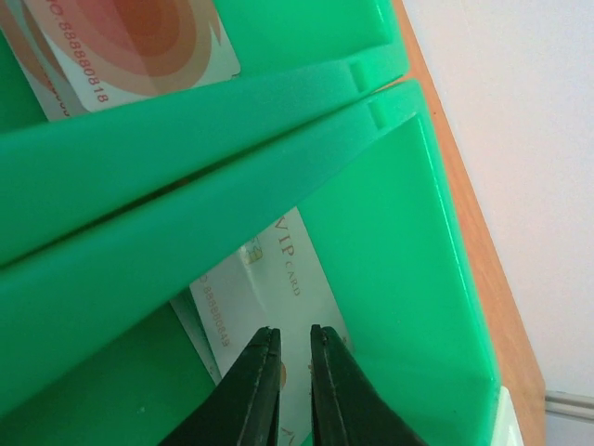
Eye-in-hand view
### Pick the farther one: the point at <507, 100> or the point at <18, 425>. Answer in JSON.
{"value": "point at <507, 100>"}

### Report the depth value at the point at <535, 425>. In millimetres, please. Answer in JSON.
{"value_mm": 510}

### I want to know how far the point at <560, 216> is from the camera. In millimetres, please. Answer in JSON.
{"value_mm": 397}

